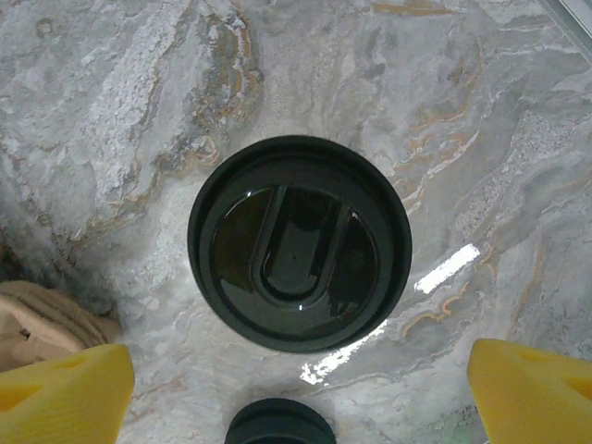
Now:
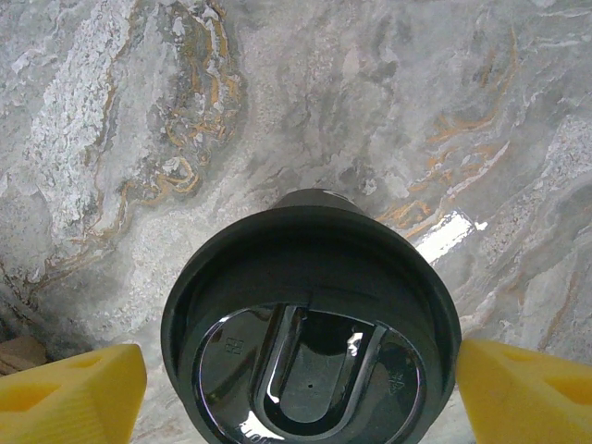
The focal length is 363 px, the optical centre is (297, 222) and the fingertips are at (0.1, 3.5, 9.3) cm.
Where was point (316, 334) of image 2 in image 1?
[299, 213]
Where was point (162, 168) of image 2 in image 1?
[191, 145]
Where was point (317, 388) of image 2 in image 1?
[300, 259]
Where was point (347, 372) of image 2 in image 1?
[322, 246]
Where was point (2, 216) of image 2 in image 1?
[57, 182]
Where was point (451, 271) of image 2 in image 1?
[432, 243]
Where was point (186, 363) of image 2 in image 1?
[206, 234]
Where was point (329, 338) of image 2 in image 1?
[310, 216]
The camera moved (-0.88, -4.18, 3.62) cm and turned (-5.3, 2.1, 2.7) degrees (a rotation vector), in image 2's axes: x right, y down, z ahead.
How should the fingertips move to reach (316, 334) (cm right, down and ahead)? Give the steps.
Match in image 1: (299, 213)
Lens distortion: small
Without the rotation = (299, 213) rotated by (5.3, -2.1, -2.7) degrees = (284, 179)
Parallax in y = 179 - 334 = -155 px
Pixels from centre = 179 - 222 = -43 px
Depth = (focal length · move down - pixels from centre · move ahead) / parallax = (363 · (-4.18) - (-43) · 3.62) / (-155) = (-1517.34 - (-155.66)) / (-155) = -1361.68 / (-155) = 8.8 cm
Right of the camera = (x - centre x) · depth / focal length = (316 - 297) · 8.8 / 363 = 0.5 cm
Down from the camera = (y - centre y) · depth / focal length = (334 - 222) · 8.8 / 363 = 2.7 cm
From the fingertips = (right, down, depth) - fingertips = (0.5, 2.7, 8.8) - (0.1, 3.5, 9.3) = (0.4, -0.8, -0.5) cm
Between the fingers? yes
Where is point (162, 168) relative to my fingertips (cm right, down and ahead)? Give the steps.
Match in image 1: (191, 145)
Lens distortion: small
Without the rotation = (191, 145) rotated by (5.3, -2.1, -2.7) degrees = (169, 114)
Parallax in y = 114 - 168 = -54 px
Pixels from centre = 114 - 222 = -108 px
Depth = (focal length · move down - pixels from centre · move ahead) / parallax = (363 · (-4.18) - (-108) · 3.62) / (-54) = (-1517.34 - (-390.96)) / (-54) = -1126.38 / (-54) = 20.9 cm
Right of the camera = (x - centre x) · depth / focal length = (162 - 297) · 20.9 / 363 = -7.8 cm
Down from the camera = (y - centre y) · depth / focal length = (168 - 222) · 20.9 / 363 = -3.1 cm
From the fingertips = (right, down, depth) - fingertips = (-7.8, -3.1, 20.9) - (0.1, 3.5, 9.3) = (-7.9, -6.6, 11.6) cm
Between the fingers? no
